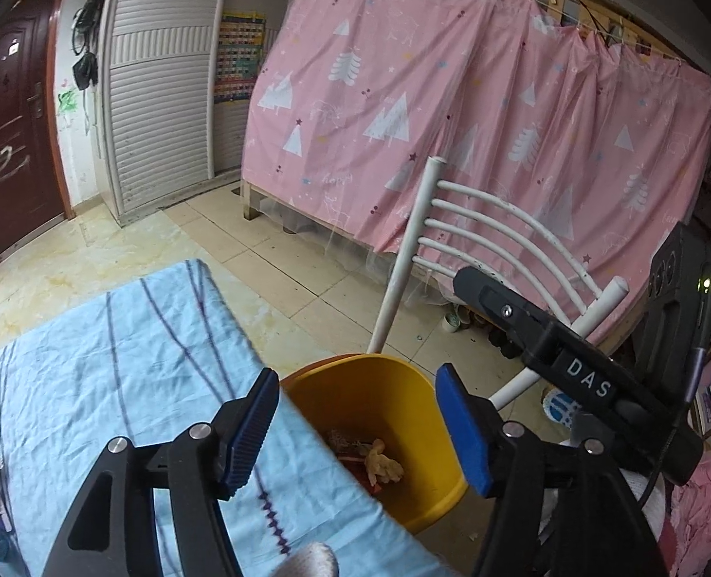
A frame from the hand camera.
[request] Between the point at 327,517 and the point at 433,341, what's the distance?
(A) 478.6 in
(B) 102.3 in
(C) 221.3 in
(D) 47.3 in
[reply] (D)
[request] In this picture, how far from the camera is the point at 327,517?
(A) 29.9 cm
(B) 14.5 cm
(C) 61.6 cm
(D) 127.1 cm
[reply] (B)
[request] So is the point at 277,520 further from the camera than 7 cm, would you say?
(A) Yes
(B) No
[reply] (A)
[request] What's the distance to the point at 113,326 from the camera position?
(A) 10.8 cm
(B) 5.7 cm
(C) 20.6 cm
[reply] (C)
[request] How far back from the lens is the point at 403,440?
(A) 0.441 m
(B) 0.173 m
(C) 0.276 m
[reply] (A)
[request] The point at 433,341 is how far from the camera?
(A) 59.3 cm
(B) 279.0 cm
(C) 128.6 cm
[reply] (C)
